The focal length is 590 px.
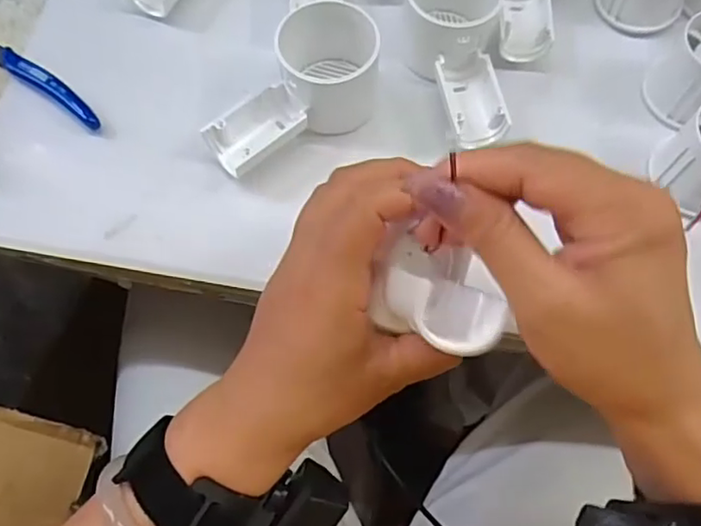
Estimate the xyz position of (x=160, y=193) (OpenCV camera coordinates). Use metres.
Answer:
(-0.113, -0.041, 0.358)

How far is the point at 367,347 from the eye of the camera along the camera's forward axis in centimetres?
25.1

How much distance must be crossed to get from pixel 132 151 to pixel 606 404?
0.304 meters

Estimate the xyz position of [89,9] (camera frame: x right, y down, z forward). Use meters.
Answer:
(-0.176, -0.171, 0.408)

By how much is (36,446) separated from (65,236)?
0.123 m

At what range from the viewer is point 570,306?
0.185m

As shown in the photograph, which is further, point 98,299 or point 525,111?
point 98,299

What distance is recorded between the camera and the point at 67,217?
35.5 cm

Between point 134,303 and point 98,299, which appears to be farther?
point 98,299

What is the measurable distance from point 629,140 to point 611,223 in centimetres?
21.8

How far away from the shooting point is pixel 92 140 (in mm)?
372

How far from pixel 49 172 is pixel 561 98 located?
1.078 ft

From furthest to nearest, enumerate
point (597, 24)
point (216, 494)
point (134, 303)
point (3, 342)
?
point (3, 342)
point (134, 303)
point (597, 24)
point (216, 494)

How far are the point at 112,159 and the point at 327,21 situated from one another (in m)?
0.155

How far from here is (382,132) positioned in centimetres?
37.7

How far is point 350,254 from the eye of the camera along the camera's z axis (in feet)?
0.766

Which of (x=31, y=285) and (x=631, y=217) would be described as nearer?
(x=631, y=217)

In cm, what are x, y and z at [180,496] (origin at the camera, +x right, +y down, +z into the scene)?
(-7.1, 9.8, 24.8)

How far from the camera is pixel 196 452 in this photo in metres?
0.255

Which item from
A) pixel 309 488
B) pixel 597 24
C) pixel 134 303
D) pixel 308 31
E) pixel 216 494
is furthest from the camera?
pixel 134 303

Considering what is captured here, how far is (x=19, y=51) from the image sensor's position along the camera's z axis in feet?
1.292

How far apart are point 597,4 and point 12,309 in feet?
2.431

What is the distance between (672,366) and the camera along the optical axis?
0.187 meters
